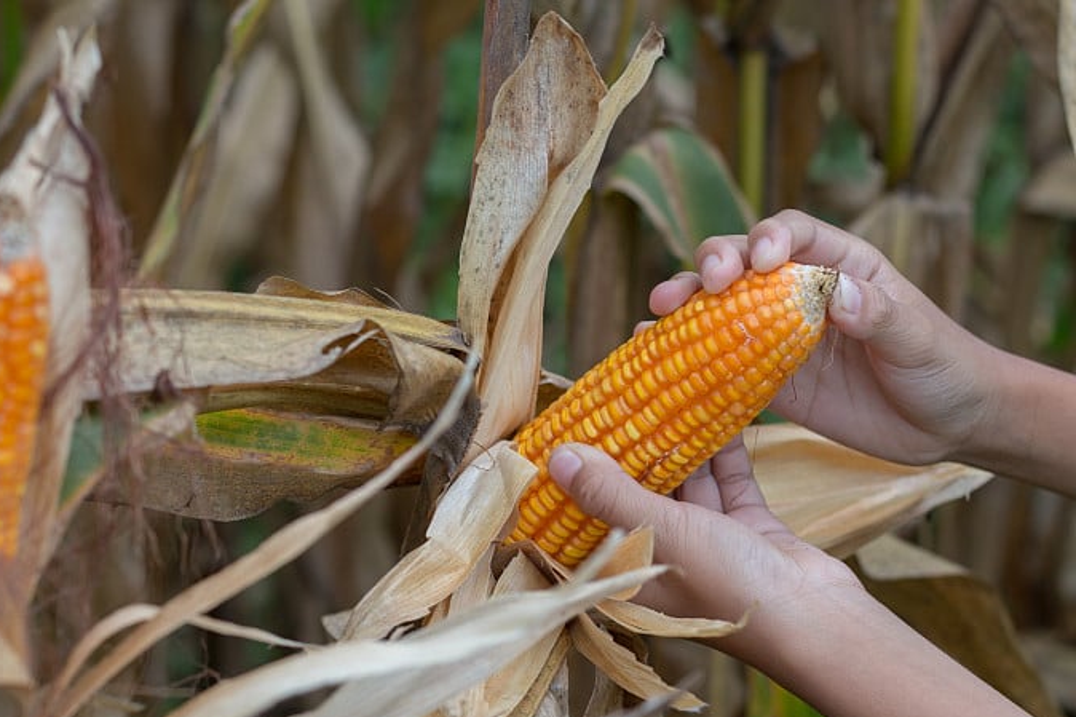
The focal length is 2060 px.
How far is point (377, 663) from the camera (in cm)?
61.1
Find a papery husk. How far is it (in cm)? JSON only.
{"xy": [359, 684], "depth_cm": 63.1}
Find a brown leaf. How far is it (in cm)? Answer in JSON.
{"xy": [532, 206], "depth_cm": 73.9}
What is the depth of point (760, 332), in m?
0.702
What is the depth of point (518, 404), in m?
0.774
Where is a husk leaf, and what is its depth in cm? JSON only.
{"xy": [846, 487], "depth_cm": 84.4}
